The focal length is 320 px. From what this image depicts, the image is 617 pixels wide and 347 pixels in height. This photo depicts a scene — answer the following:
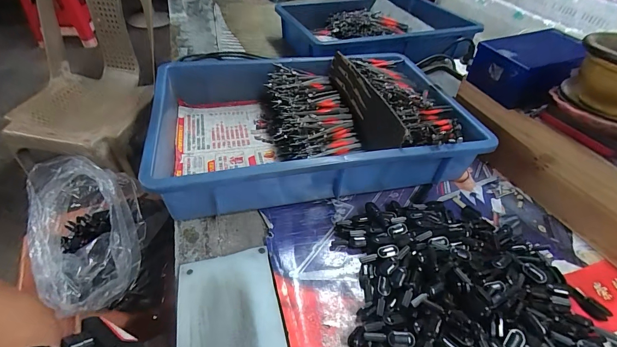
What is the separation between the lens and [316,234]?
1.255ft

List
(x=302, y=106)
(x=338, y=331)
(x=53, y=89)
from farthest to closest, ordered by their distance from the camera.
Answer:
(x=53, y=89) → (x=302, y=106) → (x=338, y=331)

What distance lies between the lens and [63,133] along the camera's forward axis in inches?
36.88

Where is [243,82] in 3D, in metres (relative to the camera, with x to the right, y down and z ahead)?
(-0.117, -0.164, 0.572)

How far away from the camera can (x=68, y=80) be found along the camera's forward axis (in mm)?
1148

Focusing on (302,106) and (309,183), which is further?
(302,106)

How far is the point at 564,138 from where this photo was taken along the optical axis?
1.323 feet

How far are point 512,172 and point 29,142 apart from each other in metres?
1.20

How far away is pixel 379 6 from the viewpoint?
88.7cm

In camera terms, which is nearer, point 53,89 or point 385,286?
point 385,286

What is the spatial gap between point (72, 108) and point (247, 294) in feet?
3.67

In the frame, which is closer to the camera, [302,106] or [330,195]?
[330,195]

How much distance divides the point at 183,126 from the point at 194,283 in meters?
0.29

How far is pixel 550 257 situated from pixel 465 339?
7.67 inches

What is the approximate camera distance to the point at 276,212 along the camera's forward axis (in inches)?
16.01

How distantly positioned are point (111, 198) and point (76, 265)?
113mm

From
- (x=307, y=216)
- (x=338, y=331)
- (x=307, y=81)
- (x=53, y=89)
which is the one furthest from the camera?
(x=53, y=89)

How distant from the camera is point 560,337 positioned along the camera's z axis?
0.946 ft

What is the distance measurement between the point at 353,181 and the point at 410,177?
8.5 centimetres

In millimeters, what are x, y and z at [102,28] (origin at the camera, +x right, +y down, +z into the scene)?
(-727, -512, 1119)

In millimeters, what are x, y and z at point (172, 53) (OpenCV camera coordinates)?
(-330, -292, 773)

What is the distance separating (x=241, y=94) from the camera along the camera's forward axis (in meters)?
0.58

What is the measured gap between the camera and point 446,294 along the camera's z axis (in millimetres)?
298
